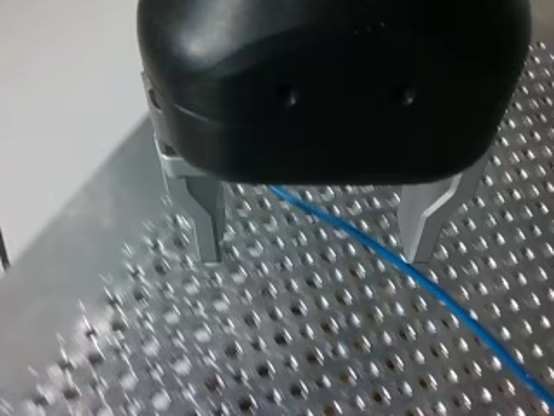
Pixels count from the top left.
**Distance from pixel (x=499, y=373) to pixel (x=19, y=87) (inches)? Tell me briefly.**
Measured in 3D, the distance from pixel (x=19, y=87) to pixel (x=499, y=373) is 14.3 in.

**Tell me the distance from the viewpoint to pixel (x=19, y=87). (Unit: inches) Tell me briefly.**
Measured from the camera, pixel (x=19, y=87) is 14.8 in away.

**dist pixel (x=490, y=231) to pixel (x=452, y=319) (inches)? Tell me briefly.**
The straight-line distance between pixel (x=490, y=231) and pixel (x=452, y=319) is 2.8 in.

